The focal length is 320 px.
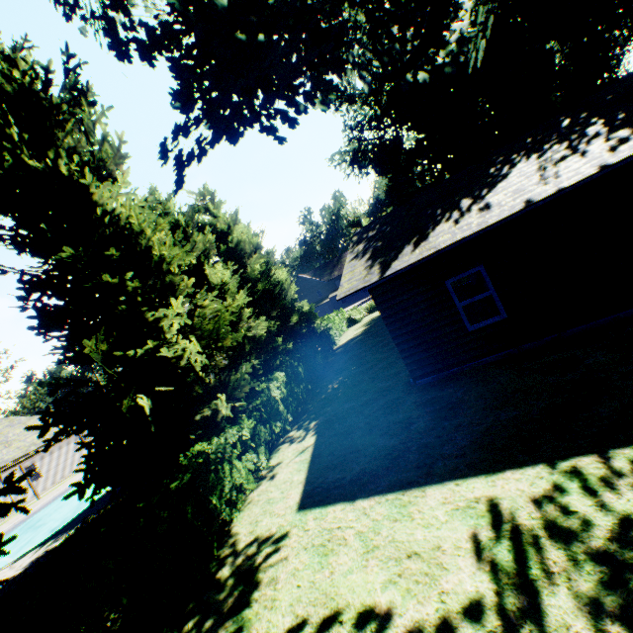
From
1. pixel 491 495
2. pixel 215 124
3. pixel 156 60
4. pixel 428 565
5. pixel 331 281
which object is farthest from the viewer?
pixel 331 281

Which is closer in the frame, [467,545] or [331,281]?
[467,545]

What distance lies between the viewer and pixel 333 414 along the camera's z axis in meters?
11.1

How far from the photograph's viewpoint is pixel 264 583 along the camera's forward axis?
5285 mm

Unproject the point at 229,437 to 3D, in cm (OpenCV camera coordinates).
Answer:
(-246, 344, 899)

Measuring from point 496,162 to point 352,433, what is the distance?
33.2 feet

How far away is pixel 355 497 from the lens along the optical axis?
247 inches

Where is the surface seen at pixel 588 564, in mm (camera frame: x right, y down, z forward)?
(2894, 2631, 3361)

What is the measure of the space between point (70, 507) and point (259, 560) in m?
25.5

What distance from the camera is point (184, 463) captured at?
7.30 metres

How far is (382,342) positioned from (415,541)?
13.9 m

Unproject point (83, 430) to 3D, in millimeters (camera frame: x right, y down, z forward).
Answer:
(-6871, 3370, 9336)

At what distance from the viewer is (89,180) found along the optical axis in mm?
9398

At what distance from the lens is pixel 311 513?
644 cm

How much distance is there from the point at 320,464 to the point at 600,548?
5.75 metres

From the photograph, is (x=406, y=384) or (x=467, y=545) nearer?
(x=467, y=545)

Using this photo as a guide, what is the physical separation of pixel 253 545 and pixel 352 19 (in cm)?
1888

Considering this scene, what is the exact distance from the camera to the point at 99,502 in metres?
14.8

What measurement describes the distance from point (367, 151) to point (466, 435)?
26751 mm

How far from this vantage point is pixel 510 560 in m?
3.77

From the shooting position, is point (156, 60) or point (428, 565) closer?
point (428, 565)

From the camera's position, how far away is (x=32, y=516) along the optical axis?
67.9ft

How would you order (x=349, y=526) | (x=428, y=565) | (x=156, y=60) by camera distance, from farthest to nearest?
(x=156, y=60)
(x=349, y=526)
(x=428, y=565)
